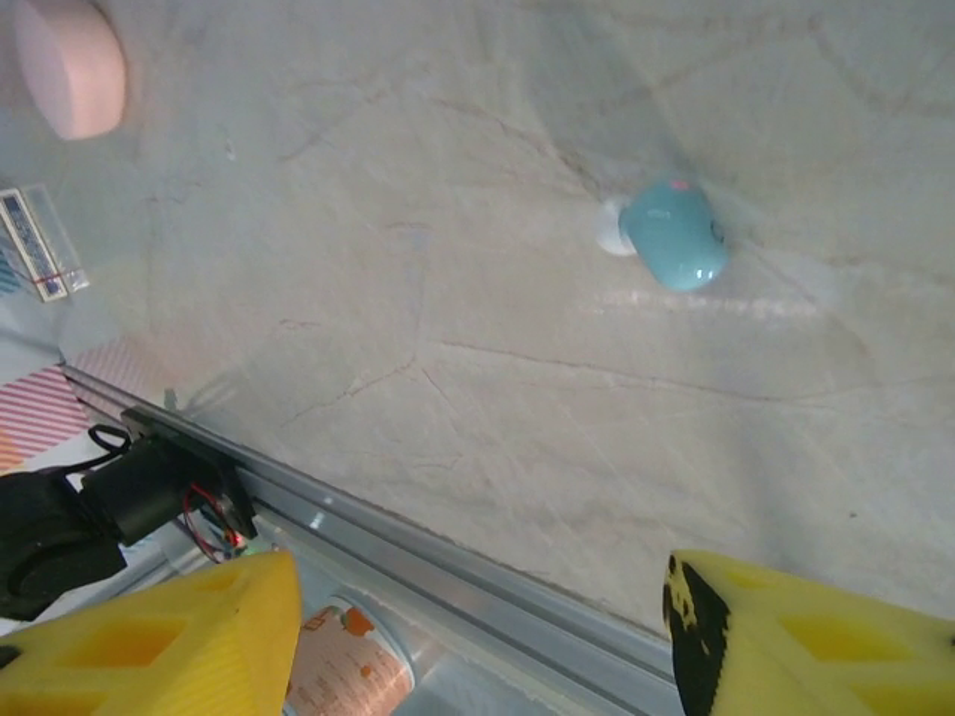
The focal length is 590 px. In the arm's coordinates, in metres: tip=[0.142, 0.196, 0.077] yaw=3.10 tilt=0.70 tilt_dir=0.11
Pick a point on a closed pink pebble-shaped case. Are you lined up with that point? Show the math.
Closed pink pebble-shaped case: at (67, 67)
Spot straight below the gripper: (666, 388)
Offset right in the image ≈ -0.240 m
Offset up in the image ≈ 0.059 m
Image right, in the arm's axes = (cos(yaw), sin(yaw)) = (cos(3.10), sin(3.10)) = (-0.999, 0.042)
Image up, in the arm's axes = (-sin(yaw), cos(yaw)) = (-0.042, -0.999)
Move = offset right × image right + offset up × image up = -0.240 × (-0.999, 0.042) + 0.059 × (-0.042, -0.999) = (0.237, -0.069) m
Goal = tip + move = (0.142, 0.196) + (0.237, -0.069) = (0.379, 0.127) m
Distance to move = √(0.237² + (-0.069)²) = 0.247 m
Lined up (within 0.02 m)? 0.247 ≥ 0.02, so no
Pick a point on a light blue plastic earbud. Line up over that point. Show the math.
Light blue plastic earbud: at (675, 233)
Spot straight below the gripper: (666, 388)
Offset right in the image ≈ 0.000 m
Offset up in the image ≈ 0.042 m
Image right, in the arm's axes = (cos(yaw), sin(yaw)) = (cos(3.10), sin(3.10)) = (-0.999, 0.042)
Image up, in the arm's axes = (-sin(yaw), cos(yaw)) = (-0.042, -0.999)
Move = offset right × image right + offset up × image up = 0.000 × (-0.999, 0.042) + 0.042 × (-0.042, -0.999) = (-0.002, -0.042) m
Goal = tip + move = (0.142, 0.196) + (-0.002, -0.042) = (0.140, 0.154) m
Distance to move = √((-0.002)² + (-0.042)²) = 0.042 m
Lined up before moving (within 0.02 m)? 0.042 ≥ 0.02, so no
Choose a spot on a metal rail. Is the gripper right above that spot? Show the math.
Metal rail: at (445, 563)
Spot straight below the gripper: (666, 388)
Offset right in the image ≈ -0.082 m
Offset up in the image ≈ -0.130 m
Image right, in the arm's axes = (cos(yaw), sin(yaw)) = (cos(3.10), sin(3.10)) = (-0.999, 0.042)
Image up, in the arm's axes = (-sin(yaw), cos(yaw)) = (-0.042, -0.999)
Move = offset right × image right + offset up × image up = -0.082 × (-0.999, 0.042) + (-0.130) × (-0.042, -0.999) = (0.087, 0.126) m
Goal = tip + move = (0.142, 0.196) + (0.087, 0.126) = (0.229, 0.322) m
Distance to move = √(0.087² + 0.126²) = 0.153 m
Lined up (within 0.02 m)? 0.153 ≥ 0.02, so no
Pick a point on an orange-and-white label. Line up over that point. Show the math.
Orange-and-white label: at (351, 673)
Spot straight below the gripper: (666, 388)
Offset right in the image ≈ -0.128 m
Offset up in the image ≈ -0.228 m
Image right, in the arm's axes = (cos(yaw), sin(yaw)) = (cos(3.10), sin(3.10)) = (-0.999, 0.042)
Image up, in the arm's axes = (-sin(yaw), cos(yaw)) = (-0.042, -0.999)
Move = offset right × image right + offset up × image up = -0.128 × (-0.999, 0.042) + (-0.228) × (-0.042, -0.999) = (0.137, 0.222) m
Goal = tip + move = (0.142, 0.196) + (0.137, 0.222) = (0.279, 0.418) m
Distance to move = √(0.137² + 0.222²) = 0.261 m
Lined up before moving (within 0.02 m)? 0.261 ≥ 0.02, so no
